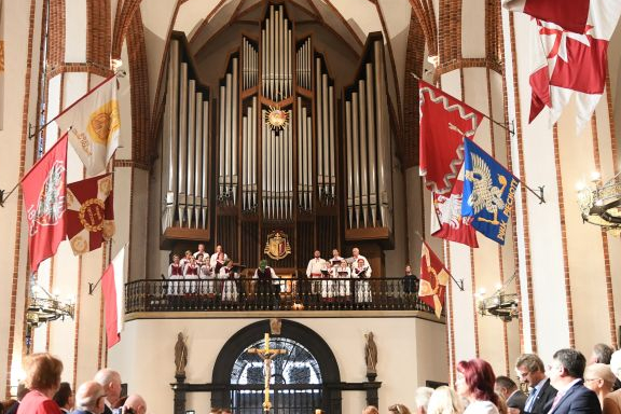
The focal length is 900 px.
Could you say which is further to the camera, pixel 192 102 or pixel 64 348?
pixel 192 102

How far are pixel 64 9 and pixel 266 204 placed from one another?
7269 mm

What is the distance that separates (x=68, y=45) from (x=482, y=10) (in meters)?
7.86

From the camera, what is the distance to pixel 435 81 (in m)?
18.8

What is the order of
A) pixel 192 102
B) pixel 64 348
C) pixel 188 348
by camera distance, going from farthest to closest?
pixel 192 102 → pixel 188 348 → pixel 64 348

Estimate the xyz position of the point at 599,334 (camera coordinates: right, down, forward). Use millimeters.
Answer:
(3560, 1574, 11069)

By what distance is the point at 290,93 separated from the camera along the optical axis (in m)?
23.9

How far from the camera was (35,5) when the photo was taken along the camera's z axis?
11615mm

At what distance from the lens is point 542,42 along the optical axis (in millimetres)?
8678

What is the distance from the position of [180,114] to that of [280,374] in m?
7.41

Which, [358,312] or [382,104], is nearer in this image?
[358,312]

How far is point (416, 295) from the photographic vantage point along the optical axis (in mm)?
20114

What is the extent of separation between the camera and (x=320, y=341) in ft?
64.7

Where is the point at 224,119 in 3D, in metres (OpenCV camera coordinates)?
(-2.23, -2.28, 23.57)

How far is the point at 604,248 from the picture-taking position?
11.5 meters

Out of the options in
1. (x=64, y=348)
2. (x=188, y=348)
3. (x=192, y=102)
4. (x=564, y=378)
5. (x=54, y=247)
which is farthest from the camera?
(x=192, y=102)

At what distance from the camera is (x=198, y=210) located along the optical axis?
73.5ft

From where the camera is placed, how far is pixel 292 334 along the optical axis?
19778 mm

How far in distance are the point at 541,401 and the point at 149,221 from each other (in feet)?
60.1

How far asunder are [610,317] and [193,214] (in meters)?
13.0

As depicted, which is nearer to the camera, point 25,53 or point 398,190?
point 25,53

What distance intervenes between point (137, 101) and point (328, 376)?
886 cm

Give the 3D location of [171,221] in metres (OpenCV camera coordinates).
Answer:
(-3.39, 0.36, 22.01)
